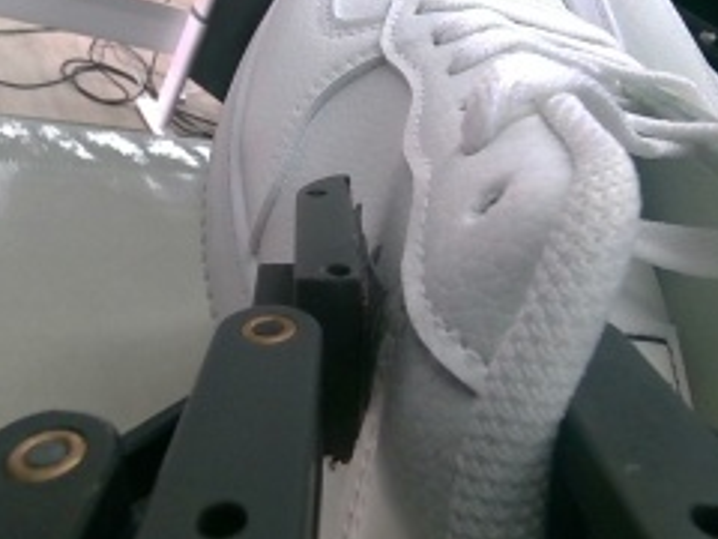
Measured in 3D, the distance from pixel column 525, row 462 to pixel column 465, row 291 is 0.020 m.
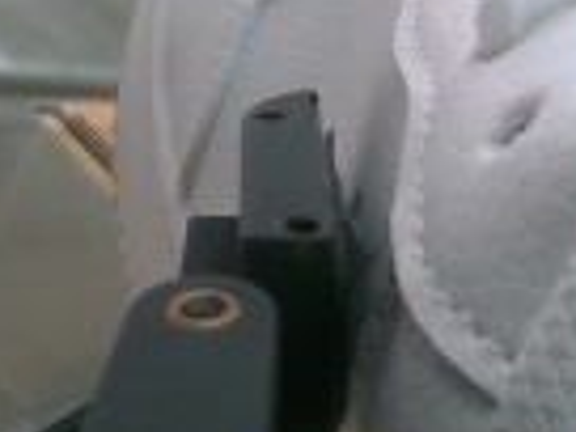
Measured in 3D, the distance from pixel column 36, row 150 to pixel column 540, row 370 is 0.558 m.
